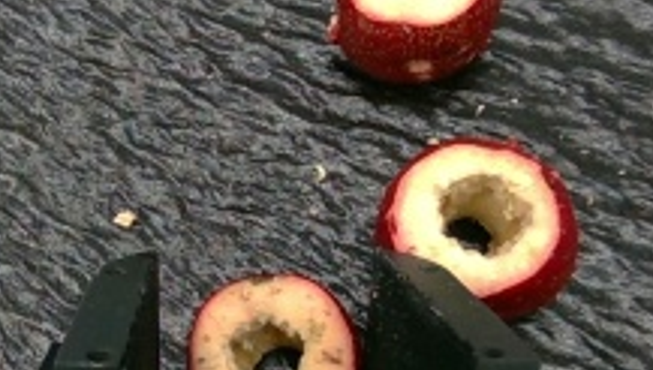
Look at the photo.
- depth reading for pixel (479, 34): 5 in
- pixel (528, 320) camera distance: 5 in
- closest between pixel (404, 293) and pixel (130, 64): pixel (404, 293)
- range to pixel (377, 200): 5 in
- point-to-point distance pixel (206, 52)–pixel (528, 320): 3 in
